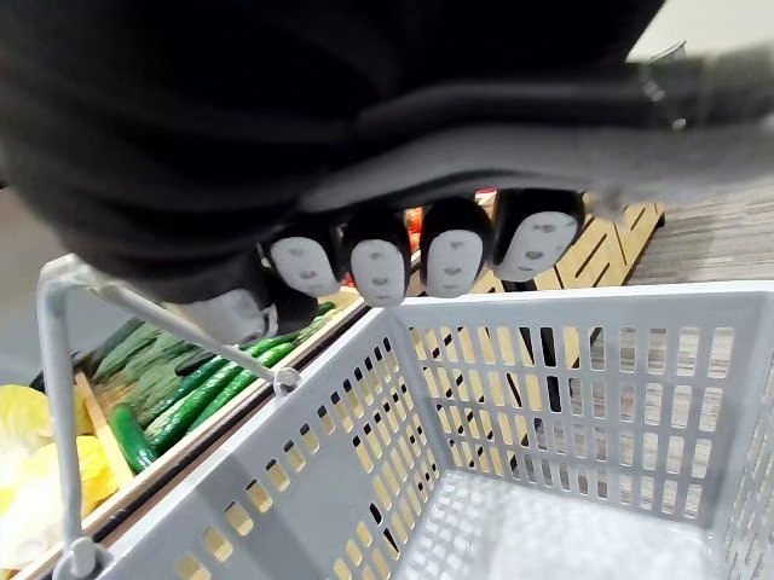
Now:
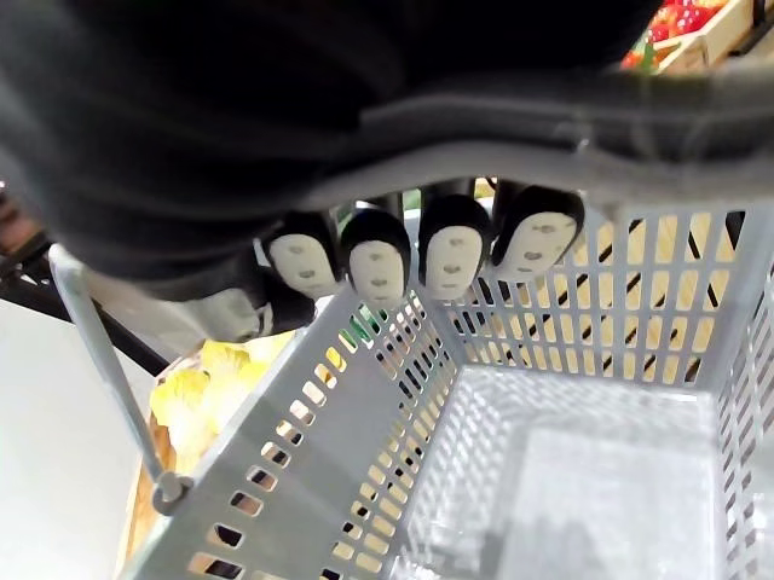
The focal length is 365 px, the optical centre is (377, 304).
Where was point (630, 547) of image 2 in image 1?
out of view
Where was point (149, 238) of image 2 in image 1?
on the gripper
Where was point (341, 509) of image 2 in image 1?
out of view
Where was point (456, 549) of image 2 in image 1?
out of view
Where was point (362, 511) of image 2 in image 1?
out of view
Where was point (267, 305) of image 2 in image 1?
on the gripper
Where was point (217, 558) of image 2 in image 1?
out of view
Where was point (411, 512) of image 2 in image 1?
out of view
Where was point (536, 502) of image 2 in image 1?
out of view
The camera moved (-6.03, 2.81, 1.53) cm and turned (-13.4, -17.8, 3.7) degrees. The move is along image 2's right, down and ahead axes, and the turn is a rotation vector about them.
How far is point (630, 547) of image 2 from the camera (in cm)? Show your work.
Match in image 1: out of view, so can't triangulate
Estimated depth ≈ 23.7 cm
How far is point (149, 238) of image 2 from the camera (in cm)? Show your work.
Match in image 1: it moves with the camera, so can't triangulate
Estimated depth ≈ 6.3 cm
